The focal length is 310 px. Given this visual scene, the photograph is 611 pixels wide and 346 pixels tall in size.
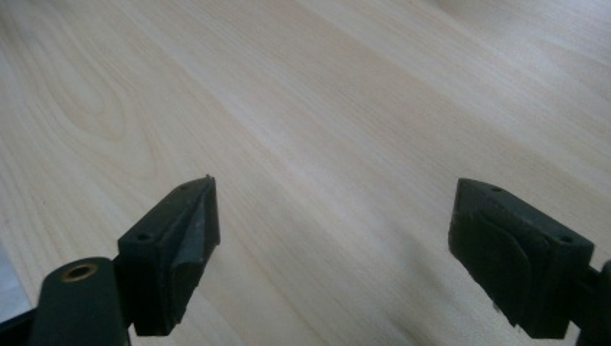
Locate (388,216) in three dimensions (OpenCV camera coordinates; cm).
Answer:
(3.5, 1.8, 13.0)

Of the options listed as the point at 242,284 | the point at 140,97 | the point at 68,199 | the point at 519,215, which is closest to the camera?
the point at 519,215

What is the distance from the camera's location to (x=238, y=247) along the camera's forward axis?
12.9 cm

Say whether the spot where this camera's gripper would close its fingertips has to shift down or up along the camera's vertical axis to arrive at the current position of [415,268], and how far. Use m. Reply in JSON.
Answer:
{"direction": "down", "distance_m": 0.028}

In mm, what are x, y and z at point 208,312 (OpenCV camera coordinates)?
(-36, 53, 118)

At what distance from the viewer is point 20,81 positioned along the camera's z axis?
177mm

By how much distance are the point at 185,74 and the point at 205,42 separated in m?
0.025

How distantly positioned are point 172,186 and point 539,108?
177 mm

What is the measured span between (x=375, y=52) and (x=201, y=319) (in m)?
0.153

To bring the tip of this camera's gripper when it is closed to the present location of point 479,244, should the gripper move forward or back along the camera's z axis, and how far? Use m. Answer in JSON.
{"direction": "back", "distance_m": 0.029}

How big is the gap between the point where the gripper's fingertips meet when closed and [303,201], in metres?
0.025

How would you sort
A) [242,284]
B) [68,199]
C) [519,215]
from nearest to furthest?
[519,215] → [242,284] → [68,199]

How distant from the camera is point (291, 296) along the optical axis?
4.68 inches

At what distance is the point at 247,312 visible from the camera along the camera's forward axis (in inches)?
4.63

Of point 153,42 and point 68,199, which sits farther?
point 153,42

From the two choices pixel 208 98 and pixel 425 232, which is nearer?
pixel 425 232

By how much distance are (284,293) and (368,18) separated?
0.515ft

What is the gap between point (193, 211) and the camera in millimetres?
80

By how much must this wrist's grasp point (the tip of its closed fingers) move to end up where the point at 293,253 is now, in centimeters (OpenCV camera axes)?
(-1.3, 2.4, 1.4)

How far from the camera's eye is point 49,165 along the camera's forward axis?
0.152 meters

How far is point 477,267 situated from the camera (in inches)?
3.32

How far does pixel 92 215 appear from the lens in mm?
138

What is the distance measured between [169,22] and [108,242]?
13.6 cm

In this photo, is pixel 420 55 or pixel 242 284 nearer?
pixel 242 284

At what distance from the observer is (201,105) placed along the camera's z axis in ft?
0.530

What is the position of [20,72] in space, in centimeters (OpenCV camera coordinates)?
(-16.4, -5.9, 18.0)
